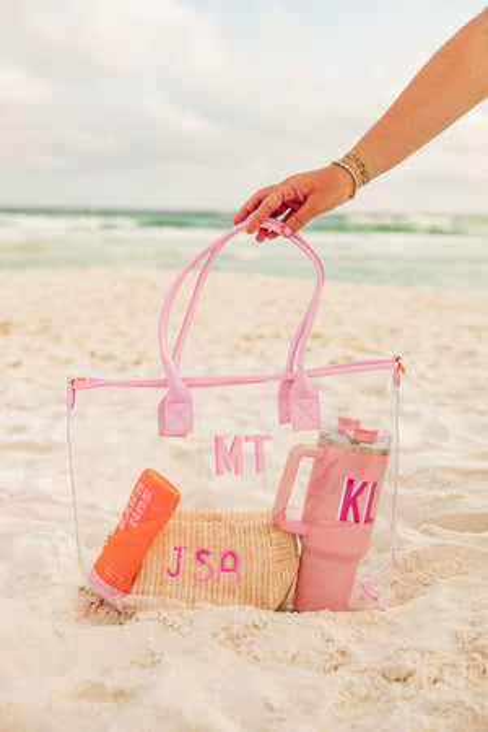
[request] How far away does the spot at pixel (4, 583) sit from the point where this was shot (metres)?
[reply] 1.42
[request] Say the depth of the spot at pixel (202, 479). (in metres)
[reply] 1.51
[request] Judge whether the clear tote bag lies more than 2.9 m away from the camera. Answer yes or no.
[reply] no
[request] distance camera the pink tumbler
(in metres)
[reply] 1.34
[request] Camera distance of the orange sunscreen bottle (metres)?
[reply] 1.34
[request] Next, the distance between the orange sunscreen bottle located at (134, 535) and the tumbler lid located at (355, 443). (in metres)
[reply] 0.33
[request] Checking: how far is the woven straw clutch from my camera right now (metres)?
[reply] 1.35
